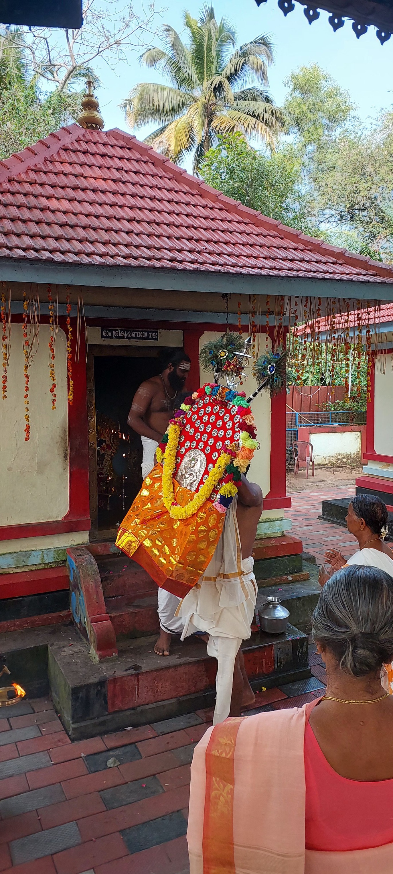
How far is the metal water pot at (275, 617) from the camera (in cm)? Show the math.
Edge pixels: (273, 596), (273, 633)
Actual size ≈ 29.3 cm
Size in the image = 633 − 596 = 37 px
Focal length ≈ 590 px
Depth = focal length × actual size / size in the image = 590 × 29.3 / 37 = 467.2 cm
